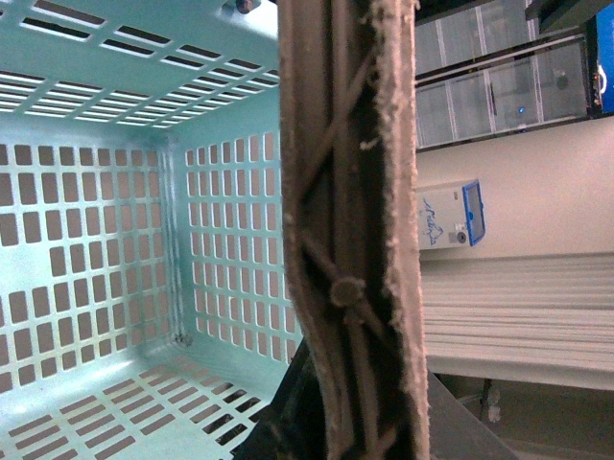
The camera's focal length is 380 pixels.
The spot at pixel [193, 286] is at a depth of 35.9 cm.
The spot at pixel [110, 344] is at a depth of 32.6 cm.
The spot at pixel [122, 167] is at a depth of 32.4 cm.
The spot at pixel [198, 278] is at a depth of 35.4 cm.
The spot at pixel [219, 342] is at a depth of 34.7 cm.
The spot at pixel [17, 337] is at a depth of 27.2 cm.
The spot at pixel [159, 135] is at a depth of 34.1 cm.
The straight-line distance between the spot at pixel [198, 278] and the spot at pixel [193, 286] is 1.0 cm.
